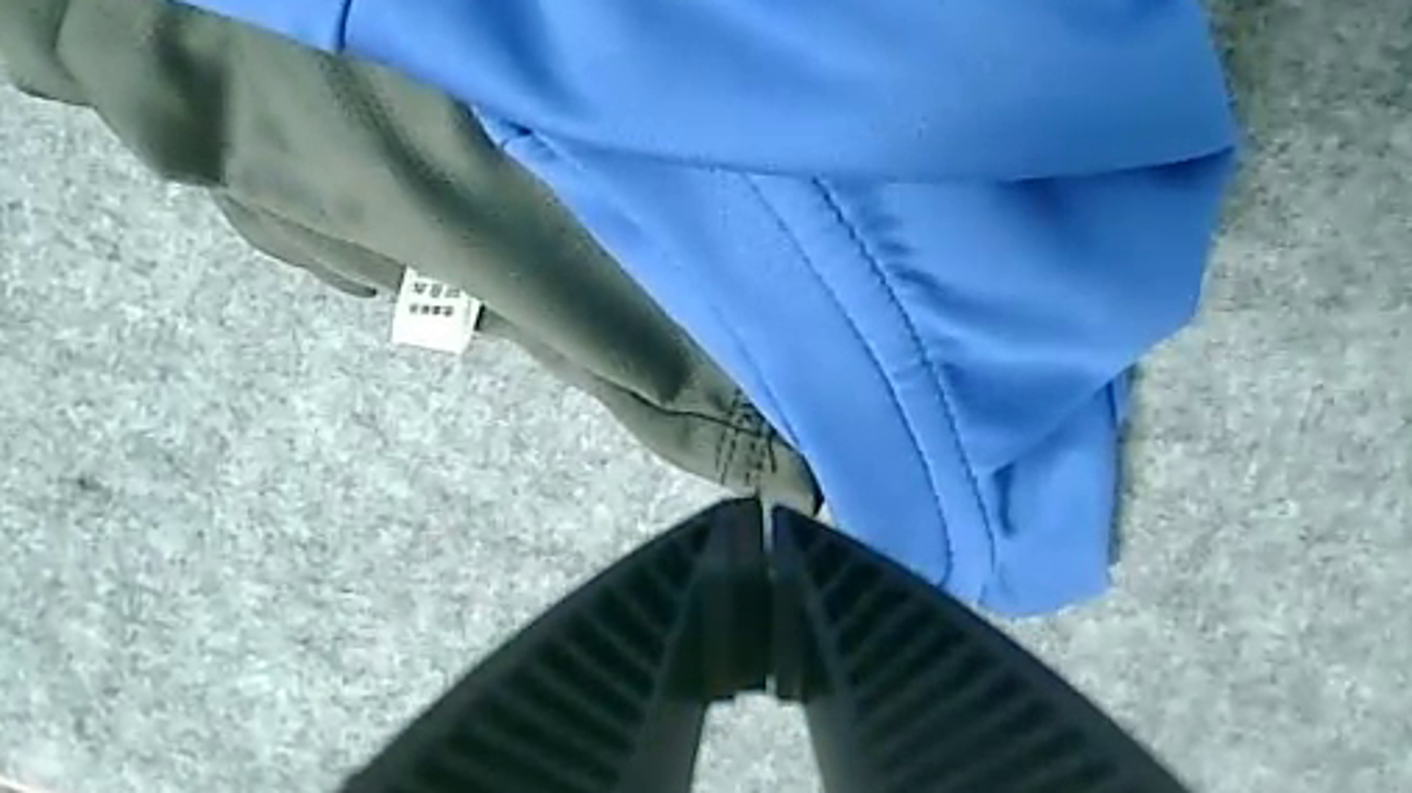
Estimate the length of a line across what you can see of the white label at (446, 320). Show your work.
True size ≈ 1.5 cm
Edges: (397, 304), (473, 329)
Size in pixels = √((473 − 397)² + (329 − 304)²) = 80 px
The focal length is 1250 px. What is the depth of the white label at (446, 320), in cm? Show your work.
Distance from the camera = focal length × true size ÷ size in pixels = 1250 × 1.5 ÷ 80 = 23.4 cm
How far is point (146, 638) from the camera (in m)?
0.27
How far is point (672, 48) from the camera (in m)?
0.16
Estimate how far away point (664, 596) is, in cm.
11.4
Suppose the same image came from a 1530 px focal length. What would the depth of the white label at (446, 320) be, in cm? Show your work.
Distance from the camera = focal length × true size ÷ size in pixels = 1530 × 1.5 ÷ 80 = 28.7 cm
